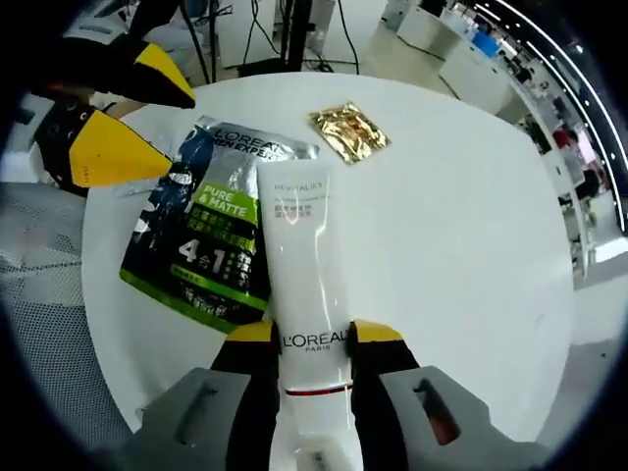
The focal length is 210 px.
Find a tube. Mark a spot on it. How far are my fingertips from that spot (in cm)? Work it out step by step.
Where the fingertips would meet: at (333, 316), depth ~ 12.8 cm
Tube: at (310, 313), depth ~ 10.7 cm
Forward = object depth - fingertip depth = 10.7 - 12.8 = -2.1 cm
Right of the fingertips ~ -1.4 cm
Down from the fingertips ~ -1.1 cm
Total distance = sqrt(forward**2 + right**2 + down**2) = sqrt((-2.1)**2 + (-1.4)**2 + (-1.1)**2) = 2.8 cm
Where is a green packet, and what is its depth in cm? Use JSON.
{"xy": [194, 255], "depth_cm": 12.5}
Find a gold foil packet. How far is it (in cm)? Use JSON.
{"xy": [343, 125], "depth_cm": 17.9}
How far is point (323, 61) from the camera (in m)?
1.32
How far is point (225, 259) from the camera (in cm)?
12.9
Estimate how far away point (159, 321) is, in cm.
10.9
